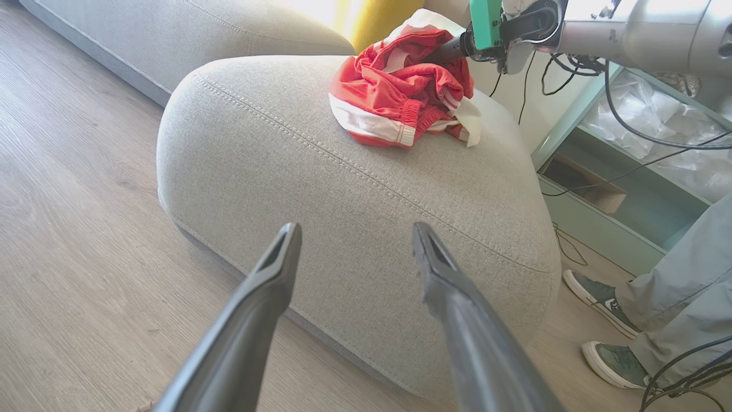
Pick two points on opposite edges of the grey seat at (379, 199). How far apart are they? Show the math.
Physical size ≈ 49.2 cm
Edges: (197, 69), (545, 318)
Size in the image = √((545 - 197)² + (318 - 69)²) = 428 px
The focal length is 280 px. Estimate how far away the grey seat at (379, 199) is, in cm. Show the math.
Distance from the camera = focal length · physical size / size in the image = 280 · 49.2 / 428 = 32.2 cm
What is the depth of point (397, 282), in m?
0.294
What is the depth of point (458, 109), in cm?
36.7
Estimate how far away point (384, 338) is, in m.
0.325
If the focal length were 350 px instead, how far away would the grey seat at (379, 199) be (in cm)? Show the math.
Distance from the camera = focal length · physical size / size in the image = 350 · 49.2 / 428 = 40.2 cm
